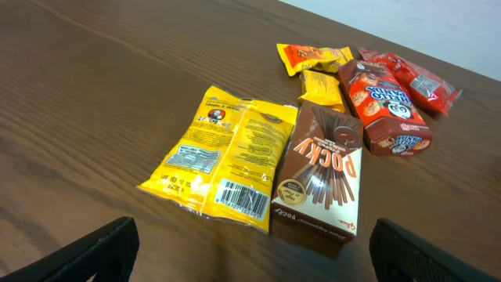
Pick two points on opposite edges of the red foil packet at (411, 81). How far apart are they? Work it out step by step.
Real size ≈ 16.0 cm
Edges: (358, 48), (451, 106)
Size in the image = √((451 − 358)² + (106 − 48)²) = 110 px
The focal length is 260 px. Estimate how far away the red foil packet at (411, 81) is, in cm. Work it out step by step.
Depth = focal length × real size / size in the image = 260 × 16.0 / 110 = 37.8 cm
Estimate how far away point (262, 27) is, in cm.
46.9
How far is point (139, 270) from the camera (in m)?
0.187
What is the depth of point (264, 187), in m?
0.216
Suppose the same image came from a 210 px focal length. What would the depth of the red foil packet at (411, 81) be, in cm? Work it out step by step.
Depth = focal length × real size / size in the image = 210 × 16.0 / 110 = 30.5 cm
